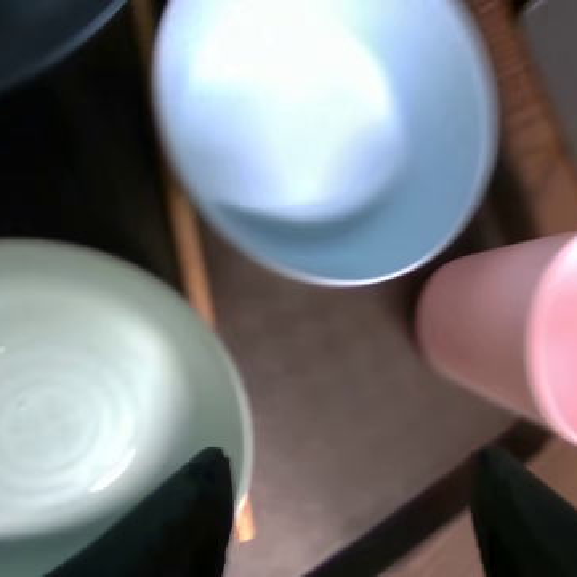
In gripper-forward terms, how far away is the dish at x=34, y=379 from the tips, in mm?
71 mm

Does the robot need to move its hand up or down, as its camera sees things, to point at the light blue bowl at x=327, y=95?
Up

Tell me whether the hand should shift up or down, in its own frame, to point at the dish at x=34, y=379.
Down

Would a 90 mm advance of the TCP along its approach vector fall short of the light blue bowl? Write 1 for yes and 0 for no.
1

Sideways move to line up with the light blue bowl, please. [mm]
7 mm left

